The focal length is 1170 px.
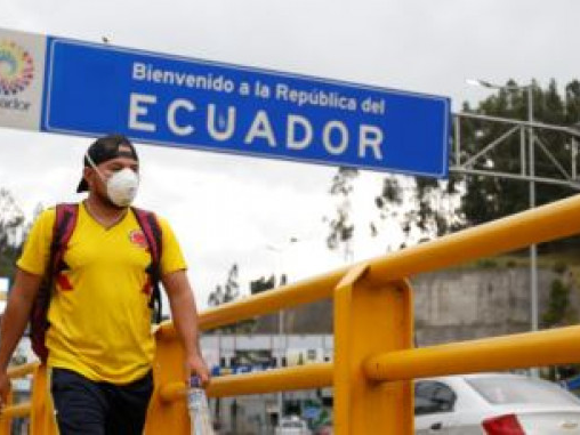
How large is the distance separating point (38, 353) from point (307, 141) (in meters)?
11.3

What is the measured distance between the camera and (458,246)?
8.44 feet

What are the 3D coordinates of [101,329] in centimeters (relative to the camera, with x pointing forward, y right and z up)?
(381, -61, -36)

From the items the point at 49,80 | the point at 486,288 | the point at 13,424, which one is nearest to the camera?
the point at 13,424

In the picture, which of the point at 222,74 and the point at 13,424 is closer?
the point at 13,424

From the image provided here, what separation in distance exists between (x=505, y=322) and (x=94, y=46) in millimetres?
60990

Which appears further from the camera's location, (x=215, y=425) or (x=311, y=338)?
(x=311, y=338)

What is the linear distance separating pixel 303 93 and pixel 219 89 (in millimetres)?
1142

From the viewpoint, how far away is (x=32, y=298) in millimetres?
3922

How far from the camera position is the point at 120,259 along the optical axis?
3.85 metres

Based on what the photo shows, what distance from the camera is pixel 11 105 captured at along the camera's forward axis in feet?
46.0

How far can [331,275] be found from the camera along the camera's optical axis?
3.23m

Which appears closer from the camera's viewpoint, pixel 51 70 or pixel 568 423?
pixel 568 423

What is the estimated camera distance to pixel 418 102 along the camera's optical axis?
1579 centimetres

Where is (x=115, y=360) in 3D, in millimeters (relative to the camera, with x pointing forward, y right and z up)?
(3834, -569, -467)

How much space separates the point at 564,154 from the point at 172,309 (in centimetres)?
6443

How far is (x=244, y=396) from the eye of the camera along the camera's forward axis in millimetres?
3982

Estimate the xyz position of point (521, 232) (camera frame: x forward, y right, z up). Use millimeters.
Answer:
(2379, 473, -30)

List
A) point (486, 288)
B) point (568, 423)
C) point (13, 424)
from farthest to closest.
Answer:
point (486, 288) → point (568, 423) → point (13, 424)

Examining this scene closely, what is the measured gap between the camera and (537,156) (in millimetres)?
67780

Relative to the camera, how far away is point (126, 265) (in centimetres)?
385

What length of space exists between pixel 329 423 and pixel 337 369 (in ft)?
2.70

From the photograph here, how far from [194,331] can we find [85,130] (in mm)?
10223
